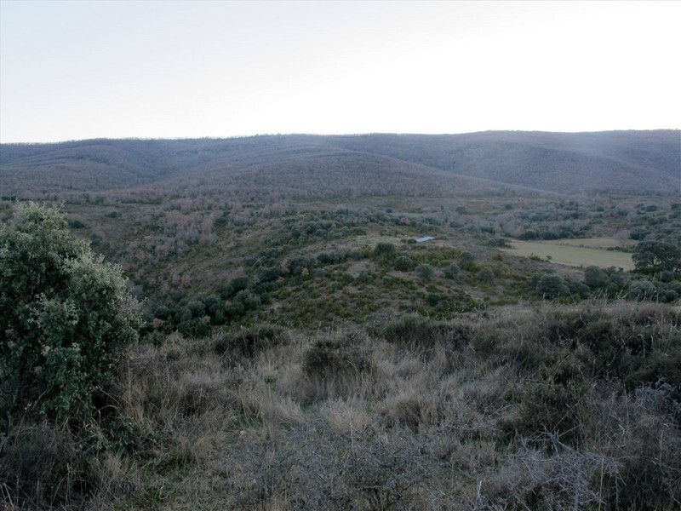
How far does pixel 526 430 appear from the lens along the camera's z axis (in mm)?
3238

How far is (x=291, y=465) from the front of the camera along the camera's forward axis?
262 centimetres

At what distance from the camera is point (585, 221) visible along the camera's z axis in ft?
98.2

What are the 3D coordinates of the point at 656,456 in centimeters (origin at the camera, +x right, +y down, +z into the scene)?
(183, 116, 253)

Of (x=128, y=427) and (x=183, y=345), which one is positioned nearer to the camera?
(x=128, y=427)

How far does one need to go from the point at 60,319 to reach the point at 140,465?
1.12 meters

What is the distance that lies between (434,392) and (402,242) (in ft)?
66.9

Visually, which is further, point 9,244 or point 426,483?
point 9,244

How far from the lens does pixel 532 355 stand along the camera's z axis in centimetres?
447

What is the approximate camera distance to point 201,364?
507cm

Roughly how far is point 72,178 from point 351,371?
67.9 metres

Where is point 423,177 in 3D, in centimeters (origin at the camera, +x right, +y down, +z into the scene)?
(1227, -1151, 6475)

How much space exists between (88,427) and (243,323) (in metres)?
14.1

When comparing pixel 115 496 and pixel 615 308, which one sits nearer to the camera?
pixel 115 496

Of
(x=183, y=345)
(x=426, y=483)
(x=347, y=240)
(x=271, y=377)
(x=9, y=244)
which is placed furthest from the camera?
(x=347, y=240)

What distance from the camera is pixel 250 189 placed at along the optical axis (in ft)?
175

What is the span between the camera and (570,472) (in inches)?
97.9

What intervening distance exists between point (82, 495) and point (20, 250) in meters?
1.64

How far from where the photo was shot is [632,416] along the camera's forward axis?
3.09 meters

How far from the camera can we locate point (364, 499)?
7.44 ft

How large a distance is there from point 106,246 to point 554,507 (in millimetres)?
31719

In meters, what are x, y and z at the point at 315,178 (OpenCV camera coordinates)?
(-3.63, -11.12, 63.25)

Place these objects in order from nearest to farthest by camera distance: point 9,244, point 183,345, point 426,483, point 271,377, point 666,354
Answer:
point 426,483, point 9,244, point 666,354, point 271,377, point 183,345
